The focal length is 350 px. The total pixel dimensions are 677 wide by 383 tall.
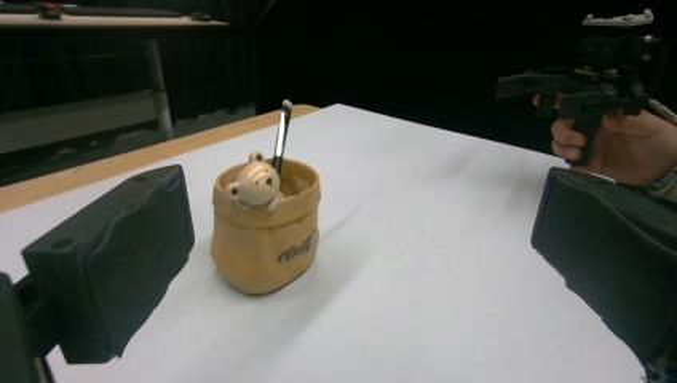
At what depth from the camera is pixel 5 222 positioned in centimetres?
30.6

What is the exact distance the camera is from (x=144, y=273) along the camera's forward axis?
0.072 metres

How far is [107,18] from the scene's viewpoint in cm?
117.5

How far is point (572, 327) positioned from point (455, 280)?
0.086 metres

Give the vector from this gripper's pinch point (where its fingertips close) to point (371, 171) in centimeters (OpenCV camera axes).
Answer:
(3.3, -2.9, 35.2)

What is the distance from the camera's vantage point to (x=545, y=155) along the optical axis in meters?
0.568

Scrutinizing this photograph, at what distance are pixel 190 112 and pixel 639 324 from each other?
2.448 meters

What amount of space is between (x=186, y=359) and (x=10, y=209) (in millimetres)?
280

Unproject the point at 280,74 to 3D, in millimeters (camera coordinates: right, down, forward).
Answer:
(-216, -434, 1278)

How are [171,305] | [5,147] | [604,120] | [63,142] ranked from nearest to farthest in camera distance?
[171,305] → [604,120] → [5,147] → [63,142]

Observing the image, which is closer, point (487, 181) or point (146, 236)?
point (146, 236)

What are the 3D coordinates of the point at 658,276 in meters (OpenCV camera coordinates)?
(0.055, 0.015, 0.059)

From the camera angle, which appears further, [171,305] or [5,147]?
[5,147]

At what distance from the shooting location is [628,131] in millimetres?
358

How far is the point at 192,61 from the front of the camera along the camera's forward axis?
2110mm

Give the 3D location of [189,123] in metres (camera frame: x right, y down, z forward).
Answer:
(-0.971, -0.443, 2.245)

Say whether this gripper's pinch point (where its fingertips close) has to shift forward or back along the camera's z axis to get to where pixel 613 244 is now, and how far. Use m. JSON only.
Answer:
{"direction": "back", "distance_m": 0.044}

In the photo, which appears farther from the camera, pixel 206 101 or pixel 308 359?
pixel 206 101

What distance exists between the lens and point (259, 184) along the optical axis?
0.685 feet

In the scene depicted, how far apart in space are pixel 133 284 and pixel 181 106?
2362 mm

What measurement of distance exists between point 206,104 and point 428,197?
2.209 m

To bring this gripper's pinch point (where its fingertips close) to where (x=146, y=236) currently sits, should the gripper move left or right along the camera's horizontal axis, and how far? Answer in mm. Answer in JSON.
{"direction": "left", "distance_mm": 50}

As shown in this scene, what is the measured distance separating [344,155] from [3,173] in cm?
189.3

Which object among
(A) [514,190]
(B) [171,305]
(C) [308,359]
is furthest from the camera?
(A) [514,190]

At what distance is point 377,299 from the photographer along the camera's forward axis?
264 millimetres

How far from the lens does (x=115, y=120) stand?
61.53 inches

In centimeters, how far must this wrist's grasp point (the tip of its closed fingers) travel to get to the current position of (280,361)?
15.0
